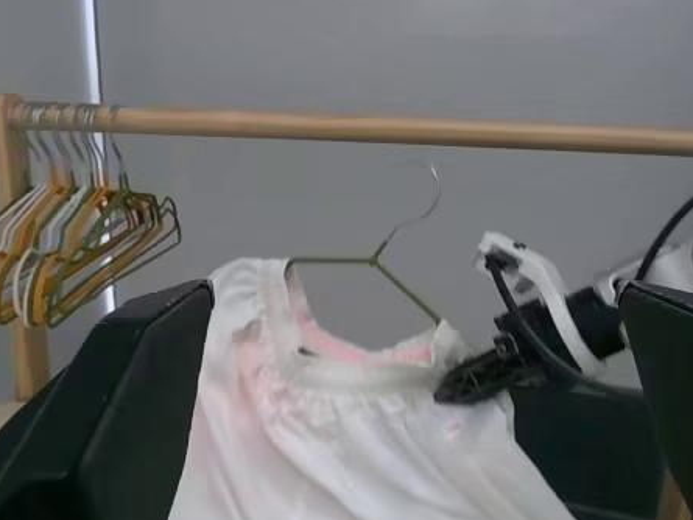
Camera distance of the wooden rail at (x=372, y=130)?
616 millimetres
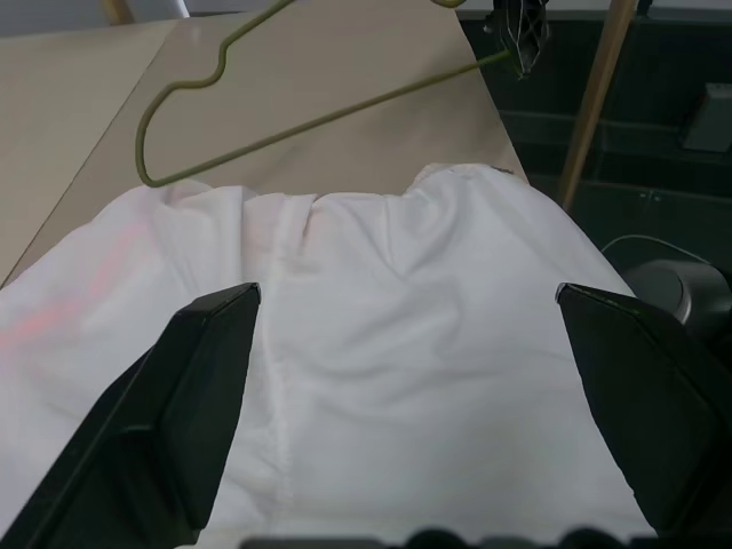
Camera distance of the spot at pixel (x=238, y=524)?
183 millimetres
